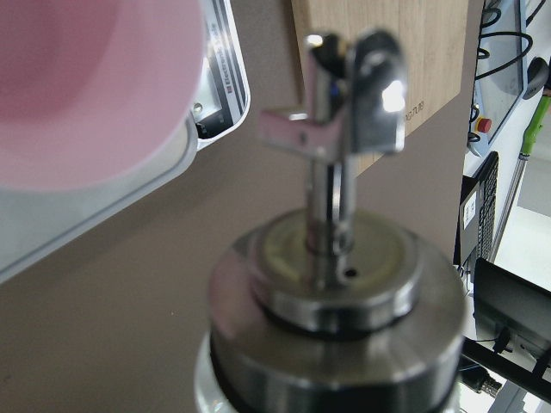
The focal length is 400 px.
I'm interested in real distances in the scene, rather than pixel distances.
- line length the spot at [80, 341] to the spot at [200, 109]: 17.1cm
- line length the spot at [168, 16] to the spot at [175, 29]: 0.4cm
- line length the spot at [161, 354] to the spot at [19, 127]: 23.8cm
- the spot at [161, 354] depth estimate: 31.8cm
- the spot at [168, 16] depth (from camera): 11.5cm
- range to the spot at [200, 109]: 23.9cm
- distance to the spot at [80, 341] minus distance to the spot at [44, 159]: 15.3cm
